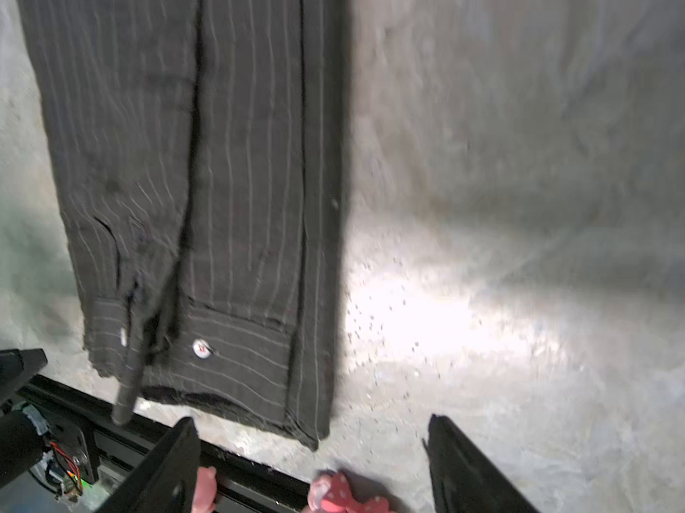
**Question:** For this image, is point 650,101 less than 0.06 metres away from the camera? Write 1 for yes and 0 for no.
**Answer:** 0

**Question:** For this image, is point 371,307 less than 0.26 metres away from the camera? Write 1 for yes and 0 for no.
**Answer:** 1

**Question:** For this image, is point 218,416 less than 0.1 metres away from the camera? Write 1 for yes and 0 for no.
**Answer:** 0

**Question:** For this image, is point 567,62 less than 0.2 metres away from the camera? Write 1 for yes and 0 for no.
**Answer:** 1

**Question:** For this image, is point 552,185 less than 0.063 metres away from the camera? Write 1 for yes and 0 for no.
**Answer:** 0

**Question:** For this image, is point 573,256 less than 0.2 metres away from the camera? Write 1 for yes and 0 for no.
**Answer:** 1

